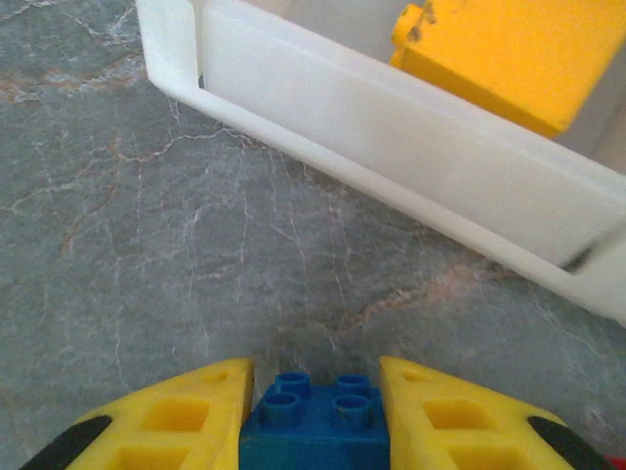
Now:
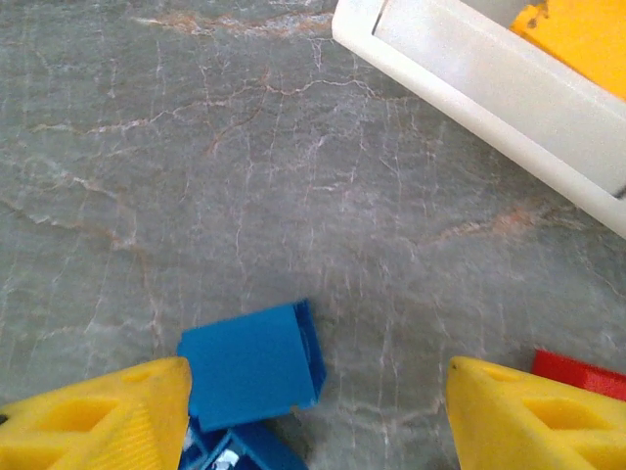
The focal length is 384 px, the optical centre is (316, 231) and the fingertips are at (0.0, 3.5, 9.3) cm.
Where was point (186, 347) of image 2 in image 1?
out of view
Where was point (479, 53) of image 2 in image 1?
[342, 97]
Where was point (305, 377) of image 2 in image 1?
out of view
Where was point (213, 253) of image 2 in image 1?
[92, 379]
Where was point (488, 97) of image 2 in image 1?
[371, 153]
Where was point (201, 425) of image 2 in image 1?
out of view
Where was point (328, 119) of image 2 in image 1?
[200, 186]
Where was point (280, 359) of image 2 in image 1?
out of view
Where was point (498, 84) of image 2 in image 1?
[377, 135]
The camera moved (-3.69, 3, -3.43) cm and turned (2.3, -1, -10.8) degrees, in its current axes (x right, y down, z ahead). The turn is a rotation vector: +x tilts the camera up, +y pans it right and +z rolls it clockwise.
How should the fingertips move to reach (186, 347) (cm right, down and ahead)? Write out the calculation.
Match in image 1: out of view, so can't triangulate
Depth by eye ≈ 12.4 cm
Right of the camera = (x - centre x) × depth / focal length = (186 - 316) × 12.4 / 384 = -4.2 cm
Down from the camera = (y - centre y) × depth / focal length = (347 - 231) × 12.4 / 384 = 3.7 cm
Offset = (right, down, depth) - fingertips = (-4.2, 3.7, 12.4) - (0.0, 3.5, 9.3) = (-4.2, 0.2, 3.1) cm
Between the fingers? no
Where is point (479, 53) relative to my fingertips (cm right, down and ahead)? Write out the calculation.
Match in image 1: (342, 97)
Lens distortion: small
Corrected for the turn = (342, 97) rotated by (-2.3, 1, 10.8) degrees = (371, 121)
Shift in x = 371 - 479 = -108 px
Pixels from centre = 371 - 316 = 55 px
Depth = (focal length × move right - pixels from centre × move ahead) / shift = (384 × (-3.69) - 55 × (-3.43)) / (-108) = (-1416.96 - (-188.65)) / (-108) = -1228.31 / (-108) = 11.4 cm
Right of the camera = (x - centre x) × depth / focal length = (479 - 316) × 11.4 / 384 = 4.8 cm
Down from the camera = (y - centre y) × depth / focal length = (53 - 231) × 11.4 / 384 = -5.3 cm
Offset = (right, down, depth) - fingertips = (4.8, -5.3, 11.4) - (0.0, 3.5, 9.3) = (4.8, -8.8, 2.1) cm
Between the fingers? no
